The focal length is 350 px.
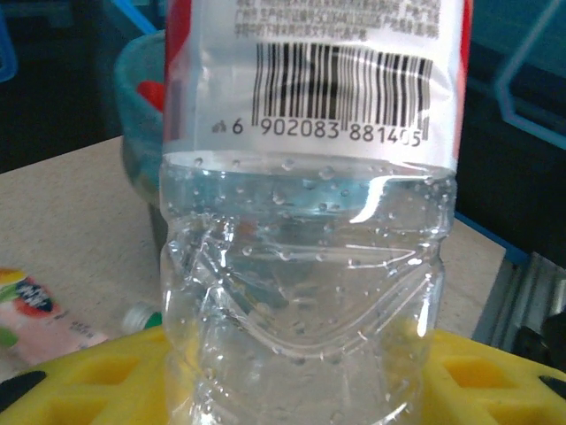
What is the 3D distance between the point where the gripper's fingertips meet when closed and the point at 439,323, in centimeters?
49.8

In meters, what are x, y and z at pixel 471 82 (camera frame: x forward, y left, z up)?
(0.627, -0.347, 0.237)

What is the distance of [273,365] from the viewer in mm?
63

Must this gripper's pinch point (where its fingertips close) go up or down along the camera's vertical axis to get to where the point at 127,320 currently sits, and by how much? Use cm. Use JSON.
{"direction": "down", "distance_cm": 8.8}

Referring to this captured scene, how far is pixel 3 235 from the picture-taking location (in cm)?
46.7

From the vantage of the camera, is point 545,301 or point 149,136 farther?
point 545,301

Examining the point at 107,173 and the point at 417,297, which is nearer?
the point at 417,297

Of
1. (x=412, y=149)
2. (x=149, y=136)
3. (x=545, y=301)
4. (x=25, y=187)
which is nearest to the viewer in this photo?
(x=412, y=149)

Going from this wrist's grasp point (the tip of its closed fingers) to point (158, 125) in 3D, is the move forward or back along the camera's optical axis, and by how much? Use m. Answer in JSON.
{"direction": "forward", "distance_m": 0.145}

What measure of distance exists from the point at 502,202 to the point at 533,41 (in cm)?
29.0

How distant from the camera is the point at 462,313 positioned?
0.53 metres

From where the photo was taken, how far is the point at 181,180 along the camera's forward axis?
66 millimetres

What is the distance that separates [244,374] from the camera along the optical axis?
0.211 ft

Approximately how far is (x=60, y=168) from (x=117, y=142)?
115mm

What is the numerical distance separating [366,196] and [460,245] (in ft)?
2.22

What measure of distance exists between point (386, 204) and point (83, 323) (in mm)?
388

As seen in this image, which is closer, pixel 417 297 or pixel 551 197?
pixel 417 297

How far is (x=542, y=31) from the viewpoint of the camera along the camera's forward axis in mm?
537

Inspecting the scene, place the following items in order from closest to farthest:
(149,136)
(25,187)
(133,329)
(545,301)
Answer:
1. (149,136)
2. (133,329)
3. (25,187)
4. (545,301)

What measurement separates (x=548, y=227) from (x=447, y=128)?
760 millimetres

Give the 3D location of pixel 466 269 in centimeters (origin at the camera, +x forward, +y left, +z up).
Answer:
(60.9, -32.7, -10.2)

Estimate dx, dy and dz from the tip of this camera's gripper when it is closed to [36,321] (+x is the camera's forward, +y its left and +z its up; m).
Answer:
(0.248, 0.248, -0.076)

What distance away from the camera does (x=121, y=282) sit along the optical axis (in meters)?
0.45

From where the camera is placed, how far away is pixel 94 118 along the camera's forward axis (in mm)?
615

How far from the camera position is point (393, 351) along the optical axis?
0.07 metres

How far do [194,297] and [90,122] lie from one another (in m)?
0.66

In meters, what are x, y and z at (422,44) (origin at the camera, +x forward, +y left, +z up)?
(0.053, -0.022, 0.026)
